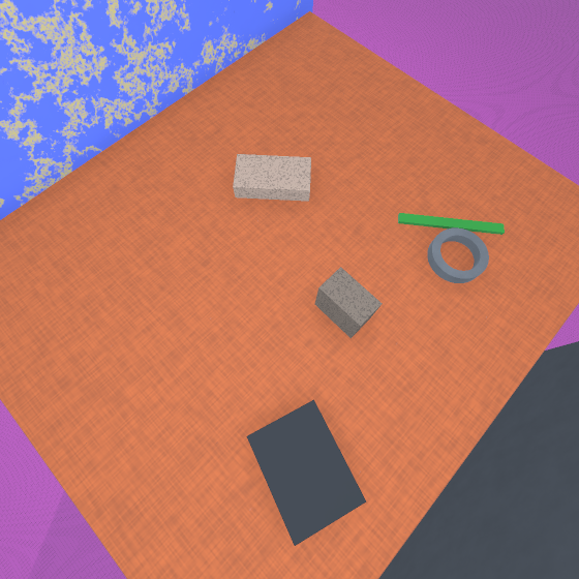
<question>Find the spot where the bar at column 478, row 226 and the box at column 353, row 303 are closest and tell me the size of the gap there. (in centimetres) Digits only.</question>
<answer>19.7</answer>
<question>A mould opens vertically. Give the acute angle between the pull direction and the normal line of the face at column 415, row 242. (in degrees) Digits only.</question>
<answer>0</answer>
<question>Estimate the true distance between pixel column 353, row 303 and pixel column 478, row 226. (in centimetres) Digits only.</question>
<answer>35.2</answer>
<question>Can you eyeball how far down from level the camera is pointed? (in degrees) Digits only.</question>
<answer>69</answer>
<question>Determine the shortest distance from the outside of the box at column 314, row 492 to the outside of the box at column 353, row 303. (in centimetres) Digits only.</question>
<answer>13.3</answer>
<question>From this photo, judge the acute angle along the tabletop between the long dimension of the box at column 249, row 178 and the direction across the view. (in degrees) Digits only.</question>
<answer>3</answer>
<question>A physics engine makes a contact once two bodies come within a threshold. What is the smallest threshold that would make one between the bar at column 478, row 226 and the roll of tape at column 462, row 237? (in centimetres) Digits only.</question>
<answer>1.1</answer>
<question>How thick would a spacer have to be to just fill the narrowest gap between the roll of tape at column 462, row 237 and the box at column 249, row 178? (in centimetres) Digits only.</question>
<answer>26.2</answer>
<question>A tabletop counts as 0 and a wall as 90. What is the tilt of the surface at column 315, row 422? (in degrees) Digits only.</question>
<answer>0</answer>
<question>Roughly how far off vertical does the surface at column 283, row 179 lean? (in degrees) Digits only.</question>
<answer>90</answer>
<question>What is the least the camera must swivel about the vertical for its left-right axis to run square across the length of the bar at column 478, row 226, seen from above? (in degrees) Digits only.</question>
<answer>85</answer>
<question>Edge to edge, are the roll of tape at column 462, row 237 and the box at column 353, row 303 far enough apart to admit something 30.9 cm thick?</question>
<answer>No.</answer>
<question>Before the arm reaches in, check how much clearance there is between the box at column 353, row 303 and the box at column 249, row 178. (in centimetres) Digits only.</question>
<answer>19.7</answer>
